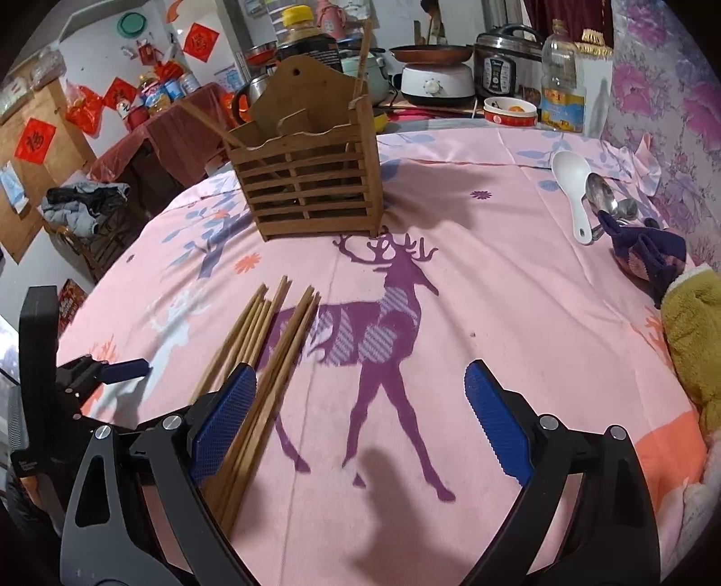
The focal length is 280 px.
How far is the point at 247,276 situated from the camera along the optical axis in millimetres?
275

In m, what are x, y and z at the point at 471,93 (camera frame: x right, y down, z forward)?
(0.322, -0.564, 0.615)

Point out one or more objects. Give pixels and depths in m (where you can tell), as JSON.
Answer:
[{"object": "rice cooker", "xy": [507, 63]}, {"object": "fuzzy mustard-yellow towel", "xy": [696, 329]}, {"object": "printed purple deer", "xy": [388, 325], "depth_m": 0.201}, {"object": "crumpled dark purple cloth", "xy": [645, 253]}, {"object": "slatted wooden utensil holder", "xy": [311, 189], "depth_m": 0.261}, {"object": "oil bottle", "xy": [561, 86]}]

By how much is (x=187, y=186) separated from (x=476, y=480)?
1.976 metres

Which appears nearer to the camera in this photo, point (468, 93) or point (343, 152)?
point (343, 152)

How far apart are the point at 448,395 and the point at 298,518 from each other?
4.68 inches

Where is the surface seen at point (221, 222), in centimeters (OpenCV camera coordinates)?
(-20.4, -9.5, 36.2)

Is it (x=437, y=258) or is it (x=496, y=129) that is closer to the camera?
(x=437, y=258)

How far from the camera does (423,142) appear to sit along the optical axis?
0.431 metres

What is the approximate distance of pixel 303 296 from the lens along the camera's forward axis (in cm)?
23.1

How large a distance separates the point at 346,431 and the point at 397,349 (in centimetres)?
6.5

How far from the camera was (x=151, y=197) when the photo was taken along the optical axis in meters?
1.815

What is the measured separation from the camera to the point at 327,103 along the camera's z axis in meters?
0.242

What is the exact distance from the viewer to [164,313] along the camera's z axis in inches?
10.18

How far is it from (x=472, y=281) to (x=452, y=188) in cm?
16.2

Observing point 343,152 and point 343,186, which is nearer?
point 343,152

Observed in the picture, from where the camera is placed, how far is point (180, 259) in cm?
32.5

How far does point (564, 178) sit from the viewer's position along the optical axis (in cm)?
28.4
